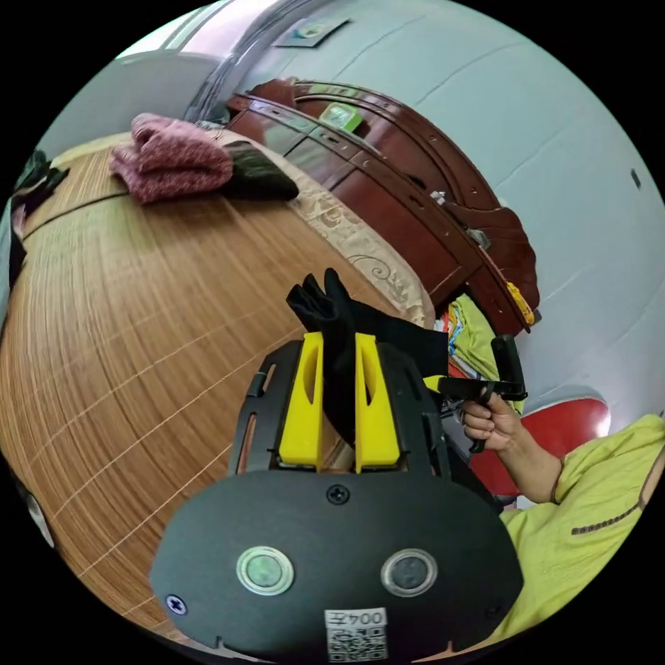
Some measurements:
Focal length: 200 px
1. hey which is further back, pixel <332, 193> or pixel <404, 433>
Pixel <332, 193>
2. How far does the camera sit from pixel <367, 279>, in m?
0.638 m
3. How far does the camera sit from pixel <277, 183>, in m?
0.566 m
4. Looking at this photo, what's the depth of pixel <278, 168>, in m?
0.597 m
